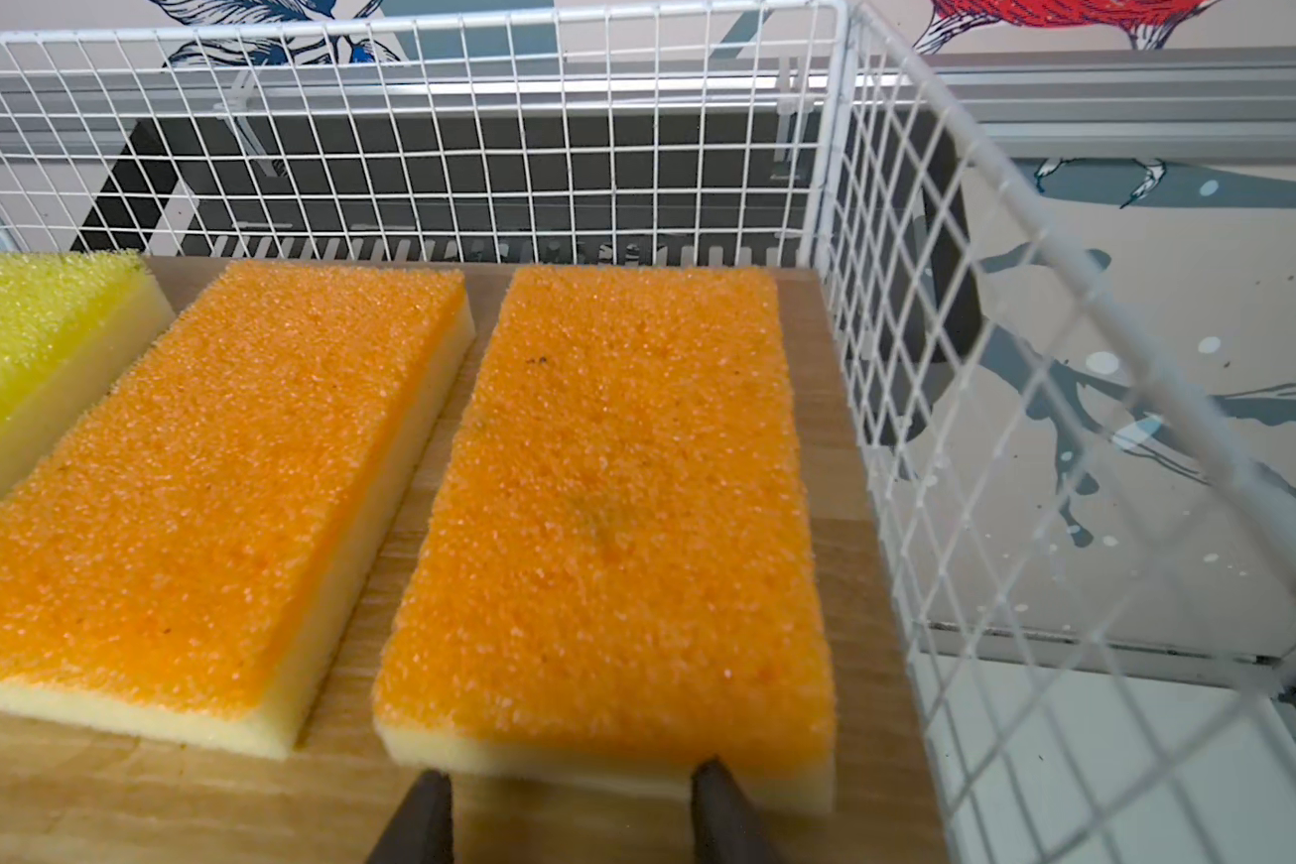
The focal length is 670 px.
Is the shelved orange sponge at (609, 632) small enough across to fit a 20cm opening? Yep
